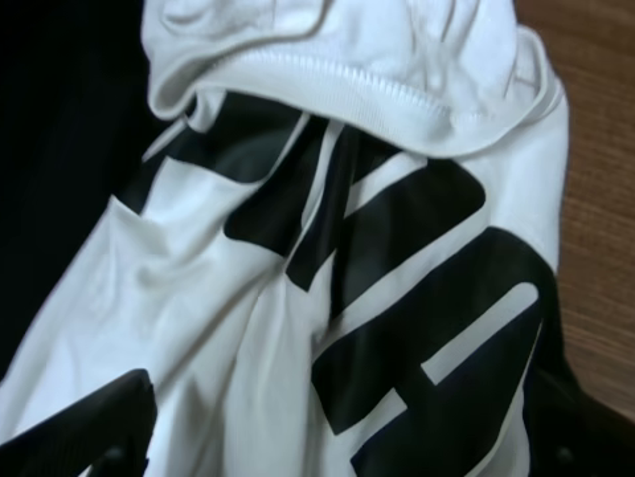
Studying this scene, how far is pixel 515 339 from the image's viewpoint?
0.419 ft

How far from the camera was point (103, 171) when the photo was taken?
157 millimetres

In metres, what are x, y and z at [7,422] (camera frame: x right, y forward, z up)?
(-0.087, 0.125, -0.052)

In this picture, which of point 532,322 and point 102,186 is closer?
point 532,322

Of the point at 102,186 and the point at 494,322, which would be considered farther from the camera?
the point at 102,186

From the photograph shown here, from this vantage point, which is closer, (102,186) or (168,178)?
(168,178)

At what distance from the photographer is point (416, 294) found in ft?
0.41

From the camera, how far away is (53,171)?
0.519 feet

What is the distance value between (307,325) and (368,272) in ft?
0.08

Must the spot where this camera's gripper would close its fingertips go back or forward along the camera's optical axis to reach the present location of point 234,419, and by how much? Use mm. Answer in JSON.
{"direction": "forward", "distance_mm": 22}

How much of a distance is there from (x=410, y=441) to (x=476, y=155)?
95 millimetres

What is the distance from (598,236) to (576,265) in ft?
0.05

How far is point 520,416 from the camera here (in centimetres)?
12.4

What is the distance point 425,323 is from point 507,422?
38 millimetres

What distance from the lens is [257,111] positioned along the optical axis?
128 millimetres

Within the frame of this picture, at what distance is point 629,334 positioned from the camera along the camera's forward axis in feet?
0.49

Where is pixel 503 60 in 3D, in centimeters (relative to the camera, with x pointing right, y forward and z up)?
(7.0, 15.7, 6.7)

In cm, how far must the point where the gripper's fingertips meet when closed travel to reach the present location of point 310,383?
2.2

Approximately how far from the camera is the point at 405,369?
12.3cm

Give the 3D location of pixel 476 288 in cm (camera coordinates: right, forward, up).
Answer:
(5.0, 13.1, -1.6)

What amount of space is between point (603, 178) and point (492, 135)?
0.06 metres

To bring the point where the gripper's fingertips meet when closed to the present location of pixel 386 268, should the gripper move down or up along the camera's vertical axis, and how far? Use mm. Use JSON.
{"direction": "up", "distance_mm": 25}

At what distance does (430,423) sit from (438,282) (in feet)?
0.13

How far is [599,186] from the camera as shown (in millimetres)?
164

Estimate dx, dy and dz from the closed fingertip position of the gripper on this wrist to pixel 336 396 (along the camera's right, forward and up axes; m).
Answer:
(0.001, 0.022, -0.009)
